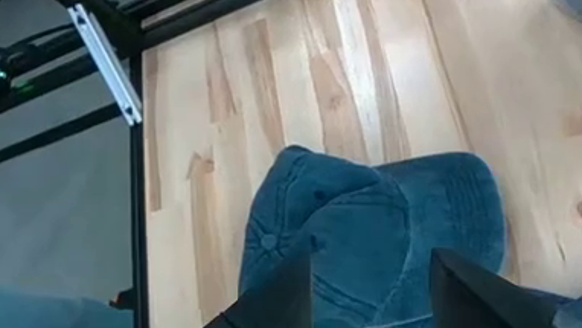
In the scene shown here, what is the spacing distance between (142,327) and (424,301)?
0.317m

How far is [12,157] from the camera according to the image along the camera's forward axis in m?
2.087

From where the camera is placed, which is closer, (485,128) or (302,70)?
(485,128)

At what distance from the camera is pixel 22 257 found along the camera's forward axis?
185.4cm

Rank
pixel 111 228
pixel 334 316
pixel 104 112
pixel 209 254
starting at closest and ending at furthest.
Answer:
pixel 334 316 → pixel 209 254 → pixel 111 228 → pixel 104 112

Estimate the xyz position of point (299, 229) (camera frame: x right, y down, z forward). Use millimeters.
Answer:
(8, 55, 412)

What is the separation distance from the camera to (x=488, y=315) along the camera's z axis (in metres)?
0.076

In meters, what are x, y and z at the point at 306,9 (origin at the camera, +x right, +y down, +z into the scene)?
(0.021, -0.186, 0.613)

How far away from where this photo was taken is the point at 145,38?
0.693 m

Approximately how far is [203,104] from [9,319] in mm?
599

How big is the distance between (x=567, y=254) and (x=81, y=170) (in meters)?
1.799

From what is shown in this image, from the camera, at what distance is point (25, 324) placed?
36.90 inches

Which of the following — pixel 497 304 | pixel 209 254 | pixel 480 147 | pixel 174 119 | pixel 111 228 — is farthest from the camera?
pixel 111 228

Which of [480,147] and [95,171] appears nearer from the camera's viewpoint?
[480,147]

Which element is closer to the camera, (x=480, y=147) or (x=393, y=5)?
(x=480, y=147)

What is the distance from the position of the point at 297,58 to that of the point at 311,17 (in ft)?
0.185

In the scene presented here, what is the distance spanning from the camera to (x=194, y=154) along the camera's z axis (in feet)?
1.973

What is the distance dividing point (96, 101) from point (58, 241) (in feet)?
1.818

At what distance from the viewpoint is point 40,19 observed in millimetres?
2367

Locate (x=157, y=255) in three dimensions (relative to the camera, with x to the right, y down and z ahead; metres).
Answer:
(-0.149, 0.104, 0.568)

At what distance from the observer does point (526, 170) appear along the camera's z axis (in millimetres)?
434

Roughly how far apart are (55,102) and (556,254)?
6.862 feet

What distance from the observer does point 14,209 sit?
1.965 metres
